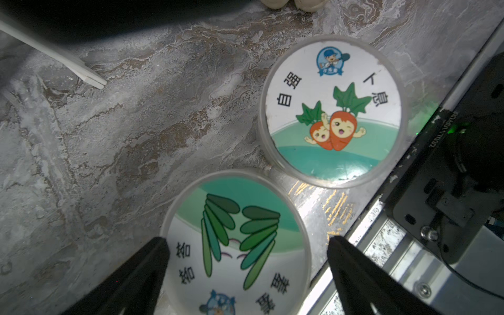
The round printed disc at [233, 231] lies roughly 16 mm from the fingertips.
